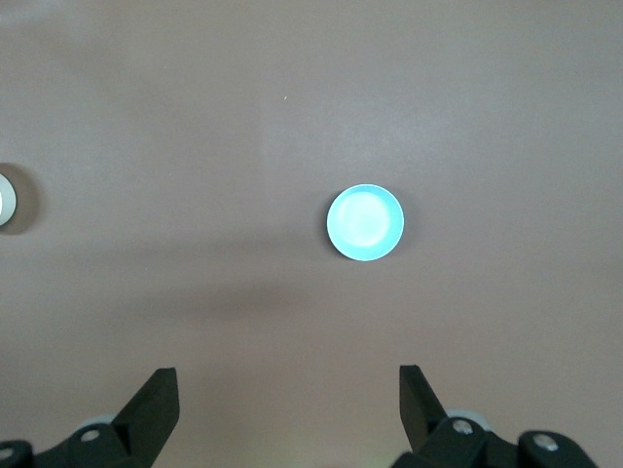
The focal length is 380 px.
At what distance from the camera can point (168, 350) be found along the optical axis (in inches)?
26.16

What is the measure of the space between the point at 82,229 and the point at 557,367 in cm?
86.8

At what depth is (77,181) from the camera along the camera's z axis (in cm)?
62.8

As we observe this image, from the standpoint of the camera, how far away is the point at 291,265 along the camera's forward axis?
65.1 cm

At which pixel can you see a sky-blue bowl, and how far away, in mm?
(365, 221), 626 mm

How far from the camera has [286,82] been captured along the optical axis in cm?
60.1

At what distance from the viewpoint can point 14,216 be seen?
2.084 feet

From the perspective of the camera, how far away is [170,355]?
665mm

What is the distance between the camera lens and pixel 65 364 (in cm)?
66.6

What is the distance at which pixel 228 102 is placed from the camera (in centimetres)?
60.7

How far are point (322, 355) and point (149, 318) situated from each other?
312 millimetres

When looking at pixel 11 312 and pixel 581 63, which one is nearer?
pixel 581 63

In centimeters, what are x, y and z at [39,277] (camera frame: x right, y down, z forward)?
(-47.7, 7.3, 64.8)

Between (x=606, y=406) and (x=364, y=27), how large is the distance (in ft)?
2.58

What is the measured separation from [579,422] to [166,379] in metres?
0.82

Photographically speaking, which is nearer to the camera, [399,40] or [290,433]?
[399,40]

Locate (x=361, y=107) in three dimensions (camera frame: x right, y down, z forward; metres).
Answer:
(0.077, -0.206, 0.606)
